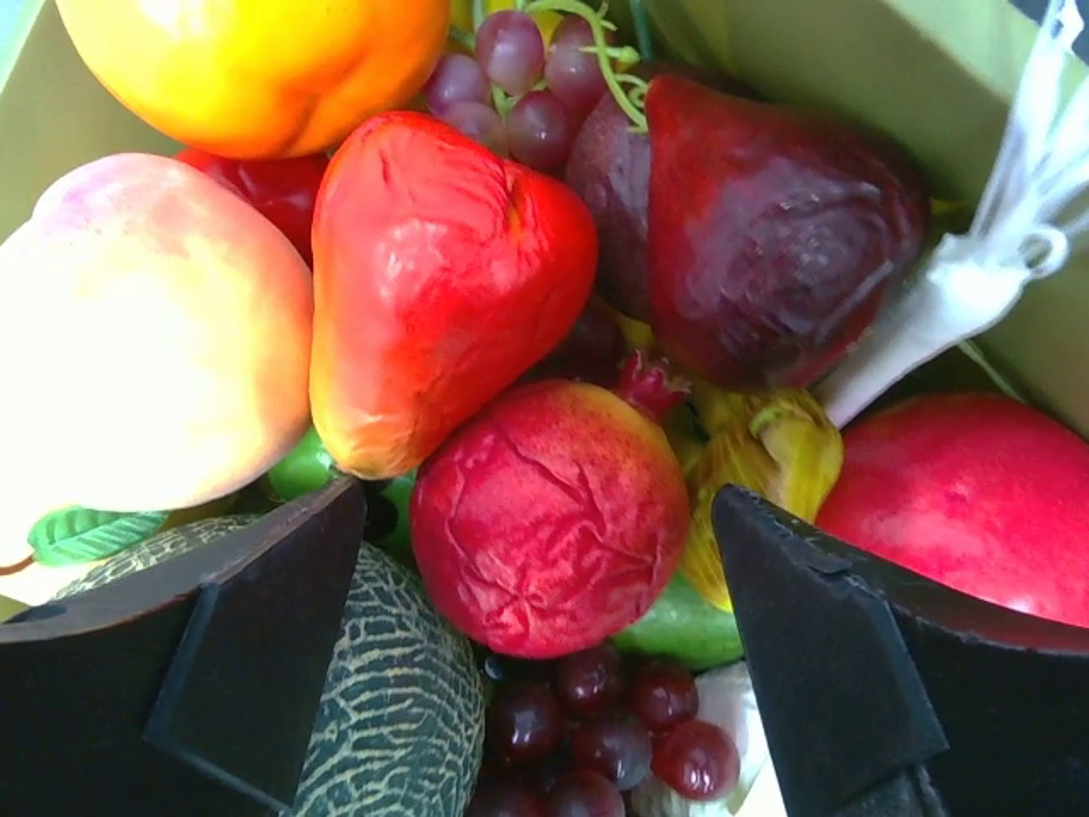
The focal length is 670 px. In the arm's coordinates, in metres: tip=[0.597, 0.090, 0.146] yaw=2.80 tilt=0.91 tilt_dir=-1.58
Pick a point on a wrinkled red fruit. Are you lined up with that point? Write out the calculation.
Wrinkled red fruit: at (547, 516)
Going straight down, the gripper lands at: (538, 500)
Offset right in the picture ~ 0.009 m
Offset up in the picture ~ 0.000 m
Picture right, in the arm's axes = (cos(yaw), sin(yaw)) = (cos(2.80), sin(2.80)) = (-0.942, 0.335)
Picture up, in the arm's axes = (-sin(yaw), cos(yaw)) = (-0.335, -0.942)
Move = offset right * picture right + offset up * picture up = 0.009 * (-0.942, 0.335) + 0.000 * (-0.335, -0.942) = (-0.008, 0.003) m
Goal = tip + move = (0.597, 0.090) + (-0.008, 0.003) = (0.589, 0.093) m
Distance to move = sqrt((-0.008)**2 + 0.003**2) = 0.009 m
Lined up (within 0.02 m)? 0.009 < 0.02, so yes
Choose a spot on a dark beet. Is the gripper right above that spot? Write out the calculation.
Dark beet: at (775, 247)
Going straight down, the gripper lands at: (538, 500)
Offset right in the picture ~ 0.050 m
Offset up in the picture ~ 0.050 m
Picture right, in the arm's axes = (cos(yaw), sin(yaw)) = (cos(2.80), sin(2.80)) = (-0.942, 0.335)
Picture up, in the arm's axes = (-sin(yaw), cos(yaw)) = (-0.335, -0.942)
Move = offset right * picture right + offset up * picture up = 0.050 * (-0.942, 0.335) + 0.050 * (-0.335, -0.942) = (-0.064, -0.030) m
Goal = tip + move = (0.597, 0.090) + (-0.064, -0.030) = (0.533, 0.060) m
Distance to move = sqrt((-0.064)**2 + (-0.030)**2) = 0.071 m
Lined up (within 0.02 m)? 0.071 >= 0.02, so no
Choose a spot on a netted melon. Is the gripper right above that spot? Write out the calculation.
Netted melon: at (383, 698)
Going straight down, the gripper lands at: (538, 500)
Offset right in the picture ~ -0.024 m
Offset up in the picture ~ -0.040 m
Picture right, in the arm's axes = (cos(yaw), sin(yaw)) = (cos(2.80), sin(2.80)) = (-0.942, 0.335)
Picture up, in the arm's axes = (-sin(yaw), cos(yaw)) = (-0.335, -0.942)
Move = offset right * picture right + offset up * picture up = -0.024 * (-0.942, 0.335) + (-0.040) * (-0.335, -0.942) = (0.036, 0.030) m
Goal = tip + move = (0.597, 0.090) + (0.036, 0.030) = (0.633, 0.120) m
Distance to move = sqrt(0.036**2 + 0.030**2) = 0.047 m
Lined up (within 0.02 m)? 0.047 >= 0.02, so no
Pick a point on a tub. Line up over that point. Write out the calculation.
Tub: at (883, 77)
Going straight down, the gripper lands at: (538, 500)
Offset right in the picture ~ 0.067 m
Offset up in the picture ~ 0.079 m
Picture right, in the arm's axes = (cos(yaw), sin(yaw)) = (cos(2.80), sin(2.80)) = (-0.942, 0.335)
Picture up, in the arm's axes = (-sin(yaw), cos(yaw)) = (-0.335, -0.942)
Move = offset right * picture right + offset up * picture up = 0.067 * (-0.942, 0.335) + 0.079 * (-0.335, -0.942) = (-0.090, -0.052) m
Goal = tip + move = (0.597, 0.090) + (-0.090, -0.052) = (0.507, 0.038) m
Distance to move = sqrt((-0.090)**2 + (-0.052)**2) = 0.104 m
Lined up to begin with (within 0.02 m)? 0.104 >= 0.02, so no
